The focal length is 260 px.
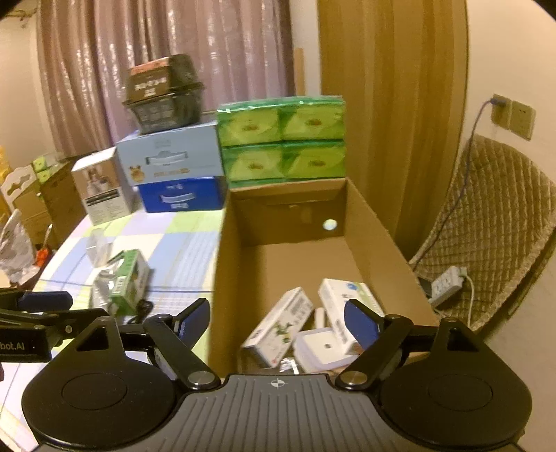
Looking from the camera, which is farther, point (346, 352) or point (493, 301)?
point (493, 301)

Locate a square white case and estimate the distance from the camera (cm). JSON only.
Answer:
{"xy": [321, 346], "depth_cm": 28.3}

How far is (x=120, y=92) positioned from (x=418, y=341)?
5.985ft

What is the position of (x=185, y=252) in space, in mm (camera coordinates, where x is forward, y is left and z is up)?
(514, 188, -25)

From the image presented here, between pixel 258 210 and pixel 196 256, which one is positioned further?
pixel 196 256

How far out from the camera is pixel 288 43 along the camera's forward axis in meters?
1.118

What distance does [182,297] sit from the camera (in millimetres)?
422

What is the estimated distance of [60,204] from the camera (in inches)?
40.07

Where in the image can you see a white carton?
[342, 295]

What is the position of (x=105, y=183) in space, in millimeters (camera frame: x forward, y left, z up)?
(573, 458, 153)

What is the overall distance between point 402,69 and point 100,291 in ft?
2.969

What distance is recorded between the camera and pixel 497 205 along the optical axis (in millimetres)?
495

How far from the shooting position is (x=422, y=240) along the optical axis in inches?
37.52

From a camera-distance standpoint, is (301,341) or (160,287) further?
(160,287)

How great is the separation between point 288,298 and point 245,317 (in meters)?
0.083

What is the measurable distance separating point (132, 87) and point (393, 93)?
687 mm

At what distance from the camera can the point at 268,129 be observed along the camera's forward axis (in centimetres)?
49.2

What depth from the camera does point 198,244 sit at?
0.533 m

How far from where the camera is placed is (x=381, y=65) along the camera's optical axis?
563mm
